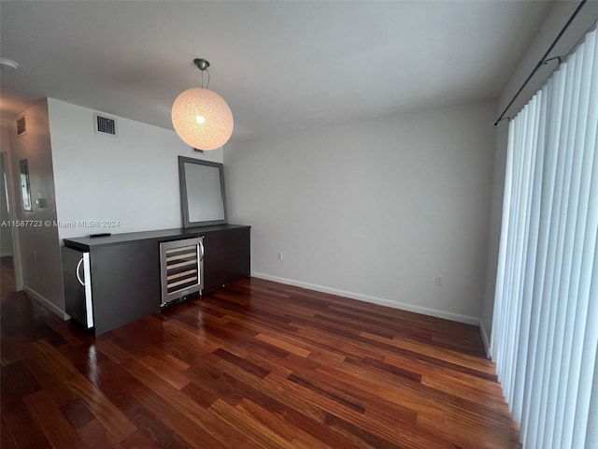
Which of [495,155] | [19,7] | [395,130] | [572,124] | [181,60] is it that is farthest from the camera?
[395,130]

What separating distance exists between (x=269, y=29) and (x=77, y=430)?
2.60 metres

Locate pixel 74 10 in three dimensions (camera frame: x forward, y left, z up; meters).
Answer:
(1.27, 1.23, 1.17)

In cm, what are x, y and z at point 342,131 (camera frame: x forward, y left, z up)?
(316, -59, 126)

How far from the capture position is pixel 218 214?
4141 mm

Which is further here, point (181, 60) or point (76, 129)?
point (76, 129)

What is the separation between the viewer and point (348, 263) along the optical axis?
10.7 feet

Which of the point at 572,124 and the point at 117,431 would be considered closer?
the point at 572,124

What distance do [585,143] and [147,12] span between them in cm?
217

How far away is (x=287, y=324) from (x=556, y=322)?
2.11 metres

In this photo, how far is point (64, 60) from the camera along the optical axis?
5.69 ft

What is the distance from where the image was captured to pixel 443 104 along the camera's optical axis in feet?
8.17

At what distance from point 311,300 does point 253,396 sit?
1.69 m

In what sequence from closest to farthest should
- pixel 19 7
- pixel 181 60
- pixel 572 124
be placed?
pixel 572 124
pixel 19 7
pixel 181 60

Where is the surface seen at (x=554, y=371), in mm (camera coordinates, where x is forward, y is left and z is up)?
(1019, -1120, -645)

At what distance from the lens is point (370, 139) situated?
298 centimetres

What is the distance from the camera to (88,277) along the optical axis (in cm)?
223

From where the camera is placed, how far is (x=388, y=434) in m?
1.34

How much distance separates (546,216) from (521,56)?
4.20 ft

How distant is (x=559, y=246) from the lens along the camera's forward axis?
104cm

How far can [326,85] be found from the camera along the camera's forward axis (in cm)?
211

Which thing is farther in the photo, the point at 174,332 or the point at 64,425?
the point at 174,332

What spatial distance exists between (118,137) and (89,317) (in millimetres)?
2120
